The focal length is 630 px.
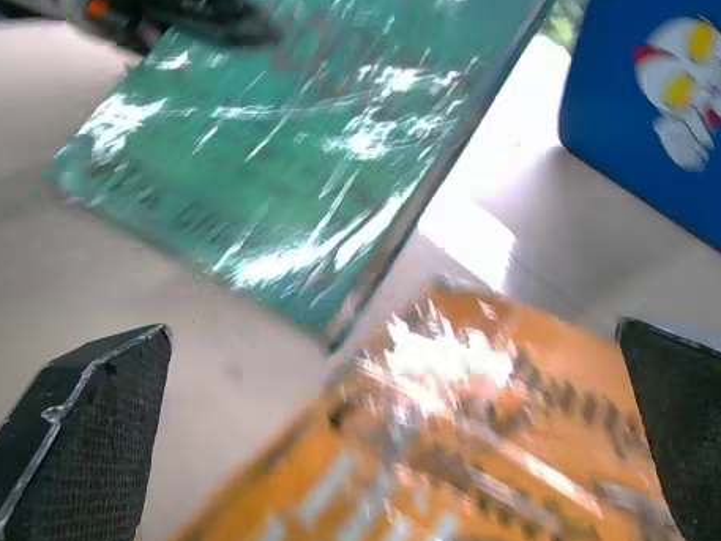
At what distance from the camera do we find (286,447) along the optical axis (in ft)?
0.76

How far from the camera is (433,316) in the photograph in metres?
0.30

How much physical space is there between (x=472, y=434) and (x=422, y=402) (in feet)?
0.08

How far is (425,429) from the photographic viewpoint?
24.4 centimetres

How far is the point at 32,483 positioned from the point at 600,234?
16.01 inches

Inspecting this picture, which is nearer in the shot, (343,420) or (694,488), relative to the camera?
(694,488)

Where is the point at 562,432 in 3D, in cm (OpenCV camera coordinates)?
(8.0, 6.4, 24.8)

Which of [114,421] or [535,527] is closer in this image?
[114,421]

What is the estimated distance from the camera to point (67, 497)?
6.5 cm

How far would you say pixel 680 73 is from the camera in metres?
0.41

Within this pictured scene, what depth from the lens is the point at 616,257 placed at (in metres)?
0.40

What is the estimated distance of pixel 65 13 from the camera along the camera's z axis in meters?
0.33

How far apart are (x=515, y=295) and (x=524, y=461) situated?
0.13 meters

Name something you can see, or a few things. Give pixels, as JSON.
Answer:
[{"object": "lifted book", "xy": [313, 133]}]

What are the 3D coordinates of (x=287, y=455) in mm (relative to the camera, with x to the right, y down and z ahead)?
(-27, 68, 229)

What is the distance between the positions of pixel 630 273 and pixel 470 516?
224 millimetres

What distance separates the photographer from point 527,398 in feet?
0.86

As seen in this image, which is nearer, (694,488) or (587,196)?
(694,488)
